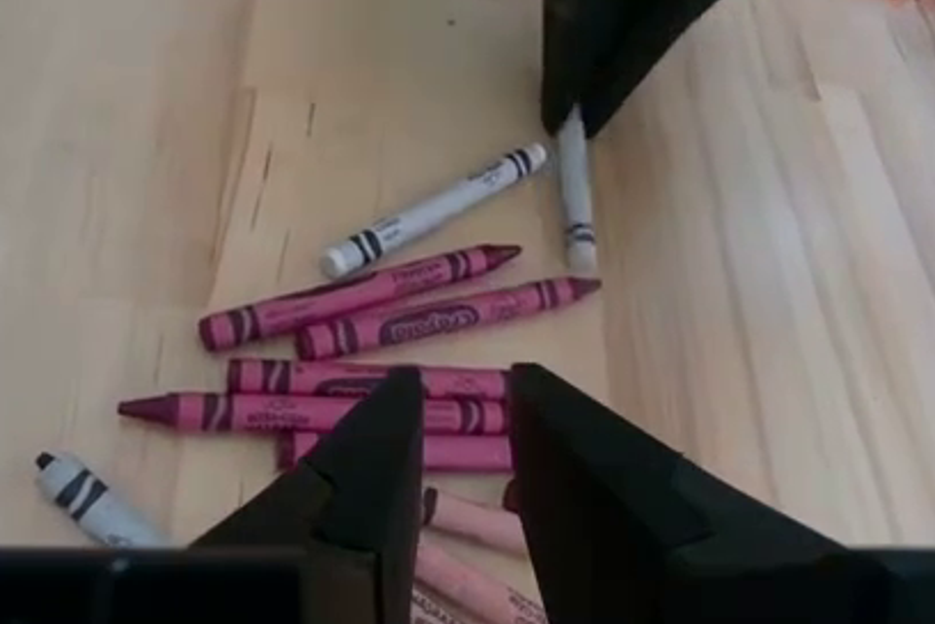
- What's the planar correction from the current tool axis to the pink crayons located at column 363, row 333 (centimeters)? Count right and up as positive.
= [-2.1, -2.4]
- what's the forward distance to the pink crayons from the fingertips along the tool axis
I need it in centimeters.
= 6.9
